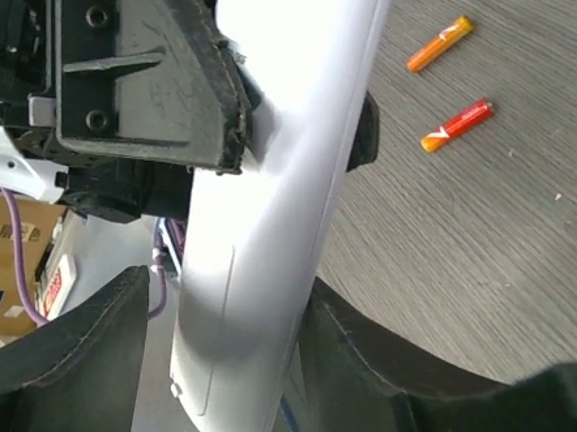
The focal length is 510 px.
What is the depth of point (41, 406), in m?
0.07
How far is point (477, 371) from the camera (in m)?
0.26
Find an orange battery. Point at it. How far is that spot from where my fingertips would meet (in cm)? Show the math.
Where the fingertips would meet: pixel (220, 279), depth ≈ 14.9 cm
Orange battery: pixel (451, 35), depth ≈ 29.7 cm
Forward = object depth - fingertip depth = 29.7 - 14.9 = 14.8 cm
Right of the fingertips ≈ 13.2 cm
Down from the fingertips ≈ -12.4 cm
Straight-line distance = sqrt(forward^2 + right^2 + down^2) = sqrt(14.8^2 + 13.2^2 + (-12.4)^2) = 23.4 cm
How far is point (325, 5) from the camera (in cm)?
8.7
